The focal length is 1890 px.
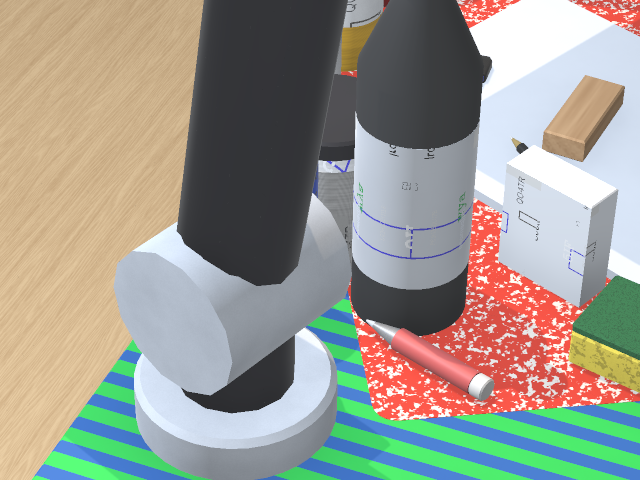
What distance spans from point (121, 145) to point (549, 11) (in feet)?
4.818

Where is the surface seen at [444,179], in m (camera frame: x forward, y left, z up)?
(1.148, -0.076, 0.037)

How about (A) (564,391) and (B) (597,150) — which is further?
(B) (597,150)

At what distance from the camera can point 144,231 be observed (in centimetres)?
273.9

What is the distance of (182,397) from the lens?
1.127 metres

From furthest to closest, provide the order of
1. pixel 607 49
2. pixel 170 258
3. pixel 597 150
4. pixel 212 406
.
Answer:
pixel 607 49, pixel 597 150, pixel 212 406, pixel 170 258

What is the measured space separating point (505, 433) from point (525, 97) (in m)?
0.352

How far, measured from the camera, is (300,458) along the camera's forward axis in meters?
1.125

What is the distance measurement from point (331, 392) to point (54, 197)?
5.637 feet

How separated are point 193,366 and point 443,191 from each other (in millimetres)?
195

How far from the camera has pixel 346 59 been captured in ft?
4.772

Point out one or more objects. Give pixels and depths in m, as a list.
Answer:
- block (583, 118): 1.370 m

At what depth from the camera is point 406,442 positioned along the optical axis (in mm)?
1149

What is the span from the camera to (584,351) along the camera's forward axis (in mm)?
1191

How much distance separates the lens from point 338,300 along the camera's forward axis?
111.6cm

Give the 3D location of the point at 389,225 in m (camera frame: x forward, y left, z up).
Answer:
(1.170, -0.043, 0.009)

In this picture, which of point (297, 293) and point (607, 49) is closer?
point (297, 293)

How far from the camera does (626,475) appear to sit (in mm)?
1130
